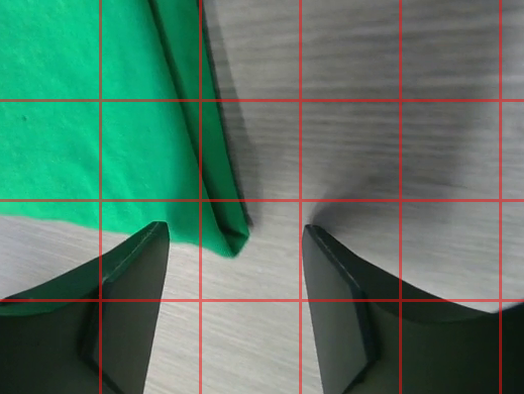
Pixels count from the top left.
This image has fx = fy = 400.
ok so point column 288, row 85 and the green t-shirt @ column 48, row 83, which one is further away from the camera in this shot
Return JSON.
{"result": "green t-shirt @ column 48, row 83"}

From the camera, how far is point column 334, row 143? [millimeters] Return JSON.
{"result_mm": 128}

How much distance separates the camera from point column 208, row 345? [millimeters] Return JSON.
{"result_mm": 243}

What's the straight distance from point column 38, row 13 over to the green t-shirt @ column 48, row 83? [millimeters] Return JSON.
{"result_mm": 29}

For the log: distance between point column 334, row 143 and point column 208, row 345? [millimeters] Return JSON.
{"result_mm": 167}

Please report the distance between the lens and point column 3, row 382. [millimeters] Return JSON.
{"result_mm": 52}

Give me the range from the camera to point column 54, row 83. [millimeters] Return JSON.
{"result_mm": 161}

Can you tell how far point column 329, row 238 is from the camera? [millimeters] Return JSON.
{"result_mm": 127}

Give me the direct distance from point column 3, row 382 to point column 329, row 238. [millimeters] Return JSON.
{"result_mm": 94}

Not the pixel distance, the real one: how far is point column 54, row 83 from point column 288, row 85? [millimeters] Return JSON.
{"result_mm": 105}

